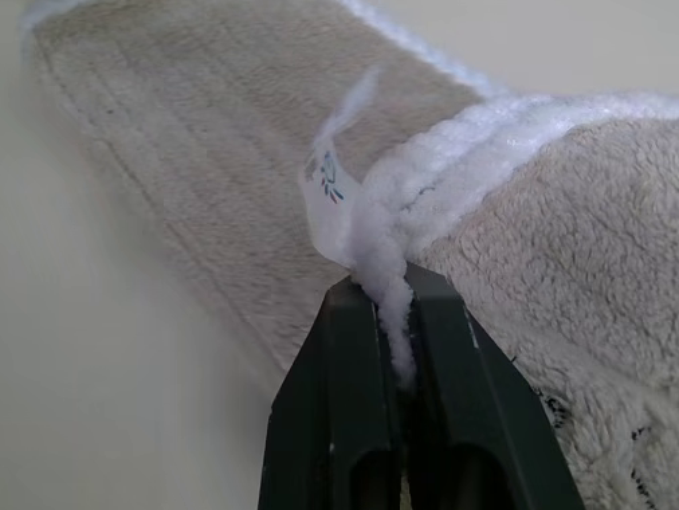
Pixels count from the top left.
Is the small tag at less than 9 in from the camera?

Yes.

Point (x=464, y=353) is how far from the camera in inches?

Approximately 2.6 in.

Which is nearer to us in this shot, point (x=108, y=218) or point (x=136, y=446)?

Point (x=136, y=446).

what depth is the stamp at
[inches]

Not visible.

